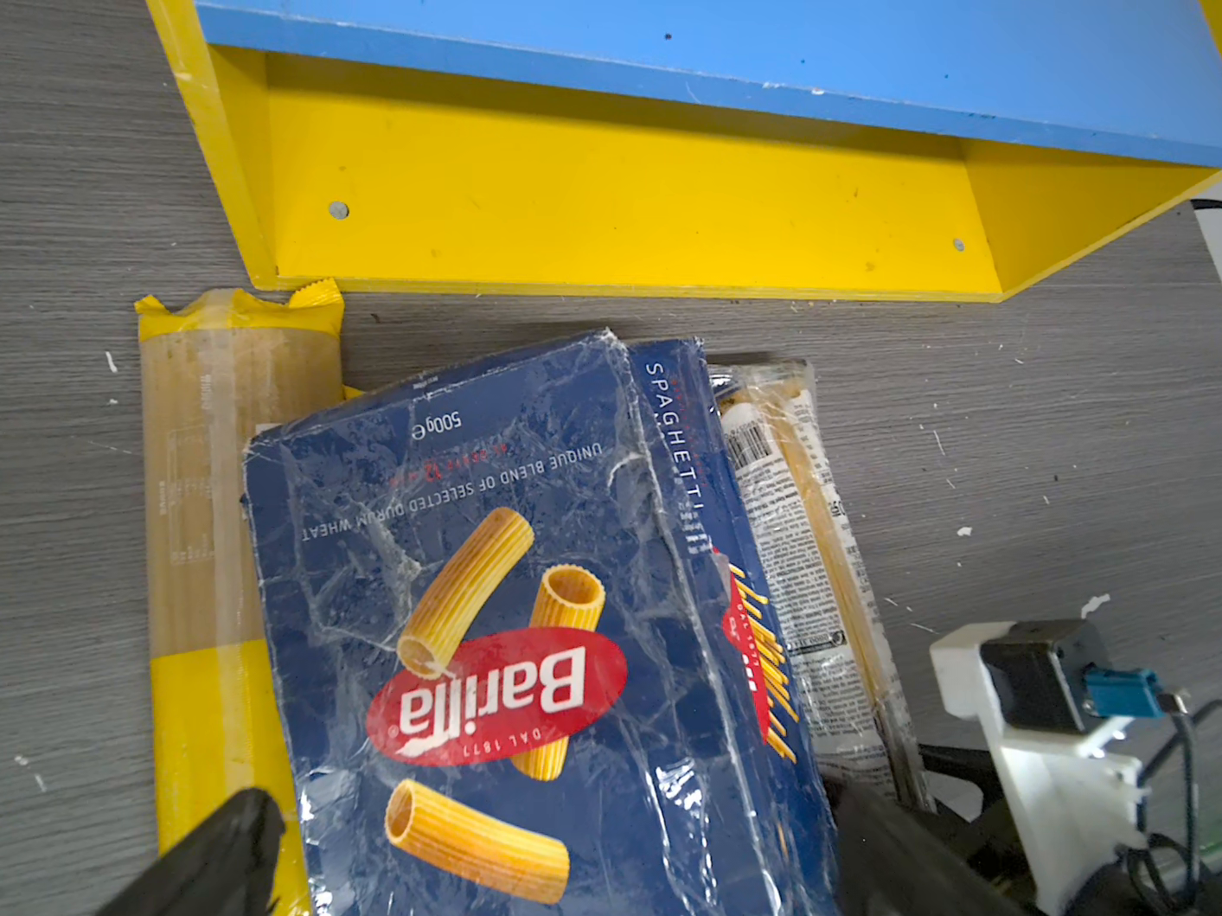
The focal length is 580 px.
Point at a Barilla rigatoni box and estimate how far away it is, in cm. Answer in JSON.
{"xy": [565, 842], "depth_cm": 17.9}
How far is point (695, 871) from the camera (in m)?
0.170
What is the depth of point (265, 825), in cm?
9.7
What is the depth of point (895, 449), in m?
0.378
